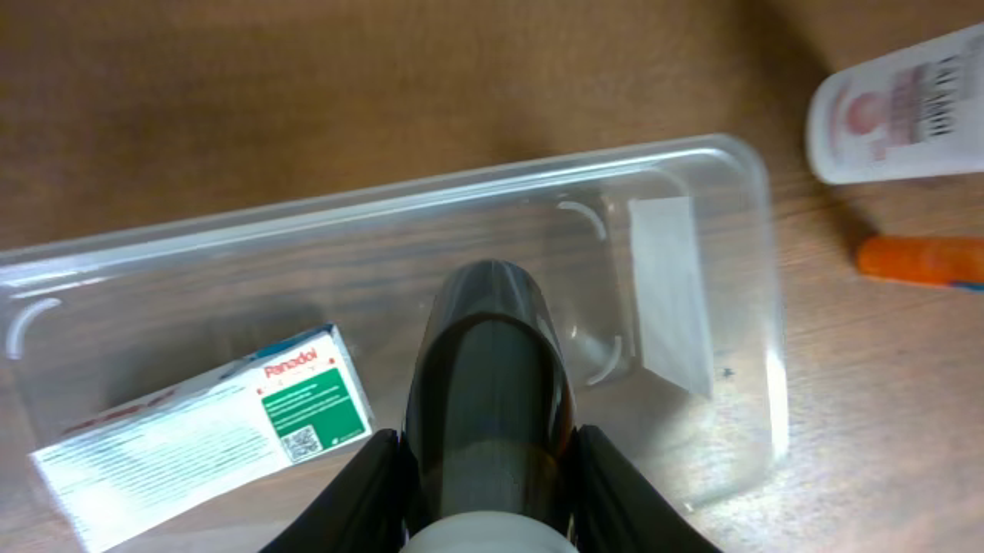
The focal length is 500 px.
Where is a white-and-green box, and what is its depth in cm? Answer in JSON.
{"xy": [202, 438], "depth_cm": 20.5}
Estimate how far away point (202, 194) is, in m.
0.229
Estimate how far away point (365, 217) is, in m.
0.245
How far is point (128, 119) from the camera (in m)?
0.219
